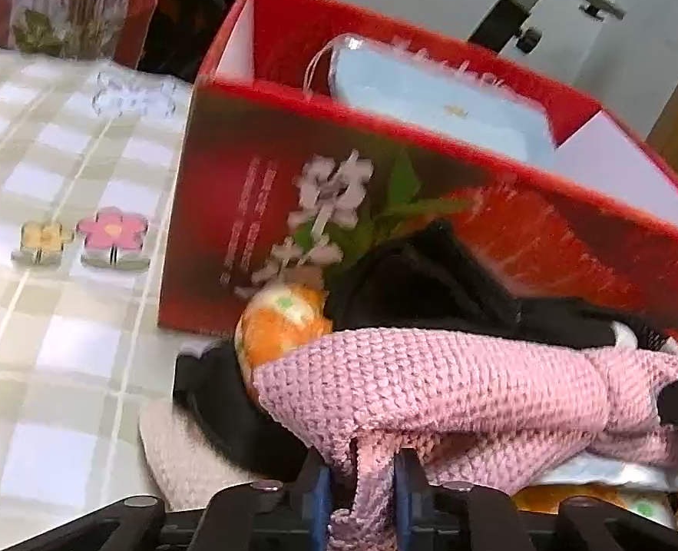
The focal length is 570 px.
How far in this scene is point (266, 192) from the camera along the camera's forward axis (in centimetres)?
22.5

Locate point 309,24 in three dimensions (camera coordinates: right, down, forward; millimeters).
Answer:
(-23, -183, 391)

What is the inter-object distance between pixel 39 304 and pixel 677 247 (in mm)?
316

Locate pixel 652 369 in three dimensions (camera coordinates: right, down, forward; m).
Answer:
(0.126, 0.036, 0.205)

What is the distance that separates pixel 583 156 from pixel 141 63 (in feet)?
3.163

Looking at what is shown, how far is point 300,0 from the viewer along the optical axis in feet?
1.245

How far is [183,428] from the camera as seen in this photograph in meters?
0.201

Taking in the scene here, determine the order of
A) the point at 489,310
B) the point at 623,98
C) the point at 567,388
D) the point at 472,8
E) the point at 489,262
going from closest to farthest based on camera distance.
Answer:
the point at 567,388 → the point at 489,310 → the point at 489,262 → the point at 623,98 → the point at 472,8

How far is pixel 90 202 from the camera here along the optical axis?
0.325 metres

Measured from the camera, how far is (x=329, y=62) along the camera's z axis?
1.334 feet

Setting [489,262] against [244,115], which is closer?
[244,115]

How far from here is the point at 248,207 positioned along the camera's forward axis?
229 millimetres

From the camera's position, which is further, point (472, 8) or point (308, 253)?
point (472, 8)

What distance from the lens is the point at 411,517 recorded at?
0.098 metres

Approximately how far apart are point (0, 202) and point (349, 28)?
0.265 m

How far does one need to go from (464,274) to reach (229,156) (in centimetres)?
10.1

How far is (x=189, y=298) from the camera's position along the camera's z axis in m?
0.258

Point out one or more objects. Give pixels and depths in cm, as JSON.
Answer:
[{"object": "pale blue packet", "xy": [447, 104], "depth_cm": 38.1}, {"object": "red box", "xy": [523, 234], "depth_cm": 24.3}]
